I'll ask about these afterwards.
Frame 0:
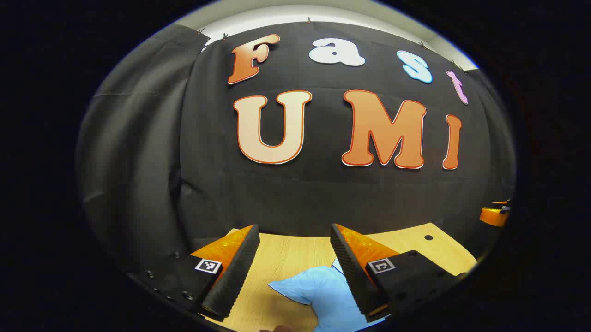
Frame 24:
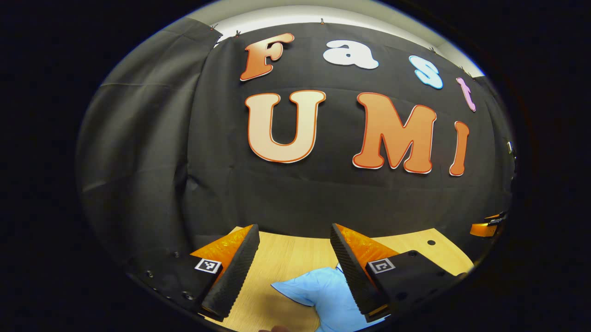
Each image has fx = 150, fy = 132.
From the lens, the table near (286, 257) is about 402 mm away.
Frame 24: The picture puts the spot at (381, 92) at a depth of 372 mm.
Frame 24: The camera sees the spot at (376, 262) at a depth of 66 mm.
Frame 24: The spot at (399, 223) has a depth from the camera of 475 mm.
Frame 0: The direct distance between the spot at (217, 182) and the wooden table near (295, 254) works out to 427 mm.
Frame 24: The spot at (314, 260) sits 389 mm from the camera.
